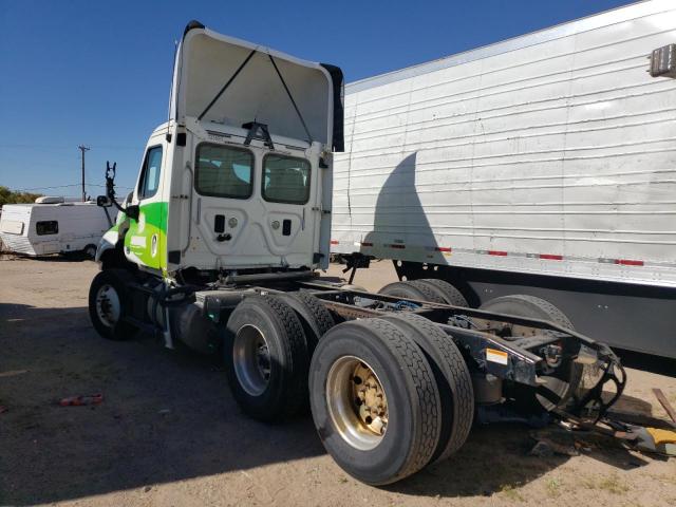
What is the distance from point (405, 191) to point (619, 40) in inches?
134

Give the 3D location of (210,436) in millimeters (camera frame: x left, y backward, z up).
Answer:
(1071, -4262, -1542)

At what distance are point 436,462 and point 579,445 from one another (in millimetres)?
1505

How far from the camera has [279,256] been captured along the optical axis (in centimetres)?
668

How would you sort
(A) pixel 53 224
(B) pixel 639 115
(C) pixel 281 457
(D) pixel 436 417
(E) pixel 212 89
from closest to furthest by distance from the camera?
(D) pixel 436 417, (C) pixel 281 457, (B) pixel 639 115, (E) pixel 212 89, (A) pixel 53 224

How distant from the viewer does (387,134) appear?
8.27m

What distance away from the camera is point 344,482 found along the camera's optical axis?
11.6 feet

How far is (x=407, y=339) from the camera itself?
3430 millimetres

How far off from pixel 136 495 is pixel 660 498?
3473 mm

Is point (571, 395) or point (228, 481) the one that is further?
point (571, 395)

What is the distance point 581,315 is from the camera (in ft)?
20.3

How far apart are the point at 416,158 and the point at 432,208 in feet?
2.71

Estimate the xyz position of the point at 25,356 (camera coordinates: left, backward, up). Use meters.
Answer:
(4.04, -6.56, -1.33)

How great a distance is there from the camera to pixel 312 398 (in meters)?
3.93

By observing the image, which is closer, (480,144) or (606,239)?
(606,239)

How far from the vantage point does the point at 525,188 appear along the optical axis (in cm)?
639

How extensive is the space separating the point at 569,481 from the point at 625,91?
4154mm

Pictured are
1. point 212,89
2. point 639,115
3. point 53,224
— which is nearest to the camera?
point 639,115

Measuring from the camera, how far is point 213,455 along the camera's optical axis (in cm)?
392

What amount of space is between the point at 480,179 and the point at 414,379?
435 cm

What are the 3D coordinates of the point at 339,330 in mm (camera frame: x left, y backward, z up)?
(-12, -3746, -566)

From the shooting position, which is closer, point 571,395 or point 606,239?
point 571,395

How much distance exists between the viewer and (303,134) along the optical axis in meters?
7.25
